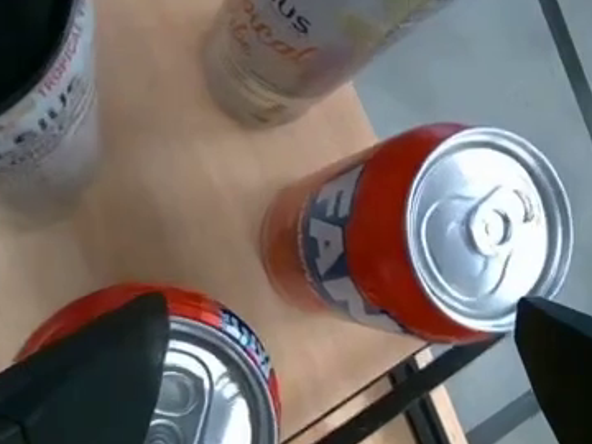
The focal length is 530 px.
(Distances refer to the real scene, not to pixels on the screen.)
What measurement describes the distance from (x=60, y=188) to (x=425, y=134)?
0.11 m

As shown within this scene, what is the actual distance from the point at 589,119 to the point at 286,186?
1751mm

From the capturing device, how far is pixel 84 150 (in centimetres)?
14.6

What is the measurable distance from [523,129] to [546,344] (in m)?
1.66

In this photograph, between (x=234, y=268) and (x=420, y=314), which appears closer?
(x=420, y=314)

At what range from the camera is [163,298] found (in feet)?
0.34

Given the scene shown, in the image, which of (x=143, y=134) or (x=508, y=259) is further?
(x=143, y=134)

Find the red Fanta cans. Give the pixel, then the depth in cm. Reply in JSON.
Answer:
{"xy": [436, 240], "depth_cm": 13.8}

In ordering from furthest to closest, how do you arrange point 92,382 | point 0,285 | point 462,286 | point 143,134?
point 143,134, point 0,285, point 462,286, point 92,382

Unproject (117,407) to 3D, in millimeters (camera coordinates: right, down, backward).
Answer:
(-28, 29, -82)

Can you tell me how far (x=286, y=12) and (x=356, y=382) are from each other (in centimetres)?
17.5

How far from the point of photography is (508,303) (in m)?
0.14

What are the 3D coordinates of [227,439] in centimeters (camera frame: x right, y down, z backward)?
(-1.4, 4.6, -11.2)

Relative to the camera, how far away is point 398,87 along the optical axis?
146.1cm

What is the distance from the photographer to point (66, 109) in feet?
0.30

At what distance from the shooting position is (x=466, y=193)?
141 mm

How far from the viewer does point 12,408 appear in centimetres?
6.2

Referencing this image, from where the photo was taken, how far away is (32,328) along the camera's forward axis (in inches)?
8.33
